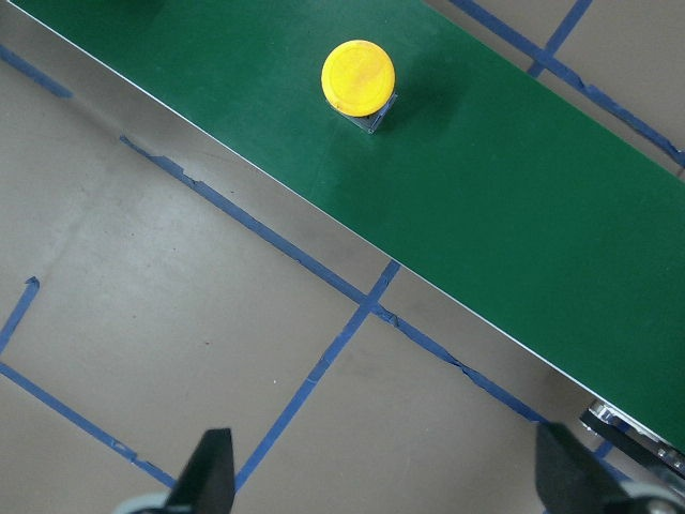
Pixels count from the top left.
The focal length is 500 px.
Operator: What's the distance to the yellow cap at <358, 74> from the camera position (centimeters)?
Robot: 25.2 centimeters
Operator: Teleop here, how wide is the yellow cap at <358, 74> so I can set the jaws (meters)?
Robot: 0.037 meters
